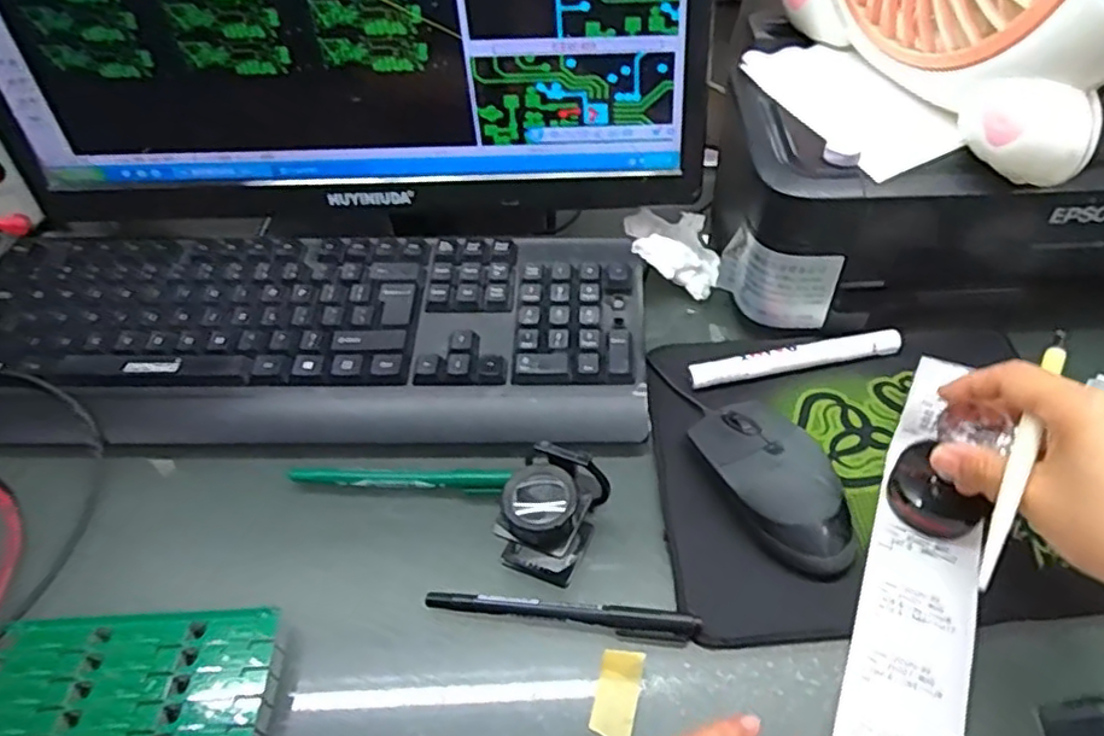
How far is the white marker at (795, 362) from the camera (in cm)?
48.1
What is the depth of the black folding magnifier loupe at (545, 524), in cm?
38.7
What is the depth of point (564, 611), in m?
0.368
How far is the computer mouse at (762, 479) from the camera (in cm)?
40.6
